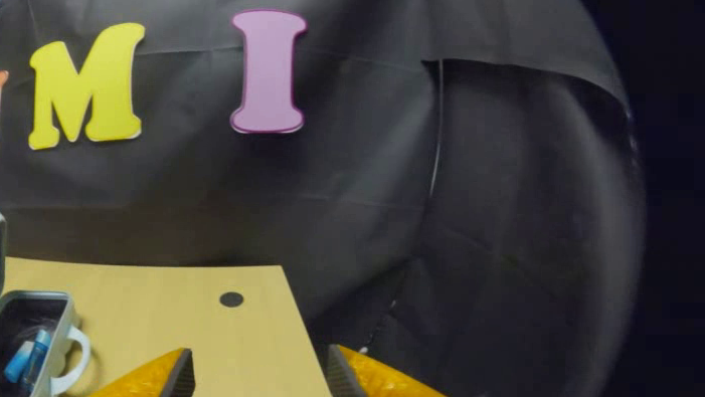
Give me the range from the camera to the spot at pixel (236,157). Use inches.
Depth: 28.1 in.
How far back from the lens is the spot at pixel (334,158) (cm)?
Close to 81.4 cm.
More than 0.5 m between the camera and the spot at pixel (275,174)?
yes
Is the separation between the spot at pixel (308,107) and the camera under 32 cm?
no
